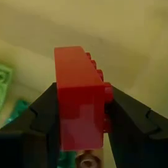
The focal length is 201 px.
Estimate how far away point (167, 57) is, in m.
0.189
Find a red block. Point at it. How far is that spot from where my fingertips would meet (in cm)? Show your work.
Where the fingertips would meet: pixel (84, 91), depth ≈ 10.9 cm
Red block: pixel (81, 94), depth ≈ 7.9 cm
Forward = object depth − fingertip depth = 7.9 − 10.9 = -3.0 cm
Right of the fingertips ≈ -0.4 cm
Down from the fingertips ≈ -0.4 cm
Straight-line distance = √(forward² + right² + down²) = √((-3.0)² + (-0.4)² + (-0.4)²) = 3.1 cm
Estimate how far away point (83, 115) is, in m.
0.082
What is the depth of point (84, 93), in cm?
7.9
